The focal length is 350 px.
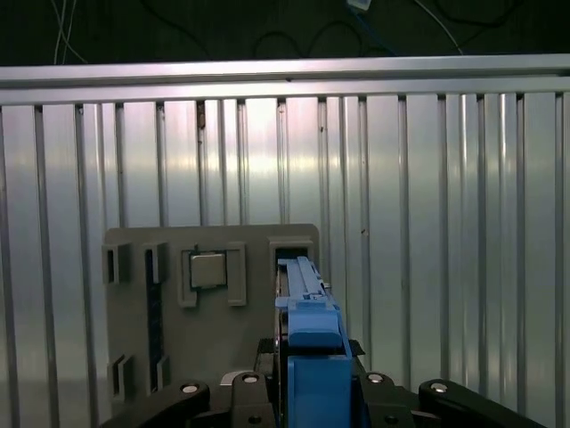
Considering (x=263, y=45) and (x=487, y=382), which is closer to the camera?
(x=487, y=382)

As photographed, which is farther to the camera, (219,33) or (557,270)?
(219,33)

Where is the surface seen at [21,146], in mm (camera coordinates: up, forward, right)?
(72, 344, -258)

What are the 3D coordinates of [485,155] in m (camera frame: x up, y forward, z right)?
(0.064, 0.352, 0.203)

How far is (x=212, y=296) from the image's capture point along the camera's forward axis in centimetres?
34.2

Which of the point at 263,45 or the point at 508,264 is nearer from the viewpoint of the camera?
the point at 508,264

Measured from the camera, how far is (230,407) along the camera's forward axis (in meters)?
0.104

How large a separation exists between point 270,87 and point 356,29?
39.08 inches

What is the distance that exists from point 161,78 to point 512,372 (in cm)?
46.1

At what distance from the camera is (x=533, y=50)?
1.192m

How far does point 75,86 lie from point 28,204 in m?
0.125

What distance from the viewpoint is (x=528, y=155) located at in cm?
35.1

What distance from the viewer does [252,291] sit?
342 mm

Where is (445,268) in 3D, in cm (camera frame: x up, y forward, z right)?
(-5.0, 35.4, 16.3)

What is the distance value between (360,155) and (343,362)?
0.869 ft

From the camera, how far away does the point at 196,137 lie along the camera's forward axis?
1.136 feet

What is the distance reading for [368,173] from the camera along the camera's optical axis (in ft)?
1.152

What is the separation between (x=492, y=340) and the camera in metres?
0.357

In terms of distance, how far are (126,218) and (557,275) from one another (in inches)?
17.26

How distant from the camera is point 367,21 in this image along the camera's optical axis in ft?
3.817

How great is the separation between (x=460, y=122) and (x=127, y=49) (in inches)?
45.97
